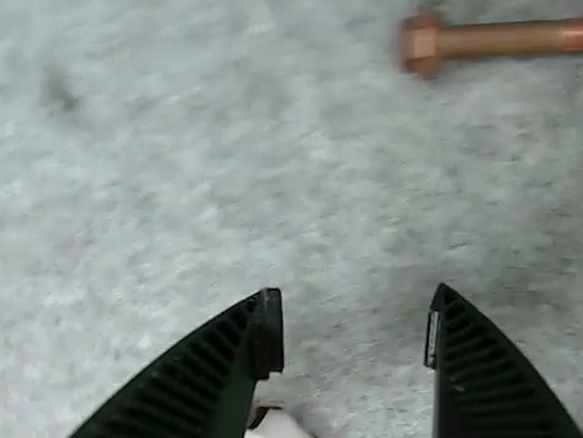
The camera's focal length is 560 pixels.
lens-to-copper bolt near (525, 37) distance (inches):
6.7
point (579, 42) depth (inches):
6.7
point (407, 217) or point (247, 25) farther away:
point (407, 217)
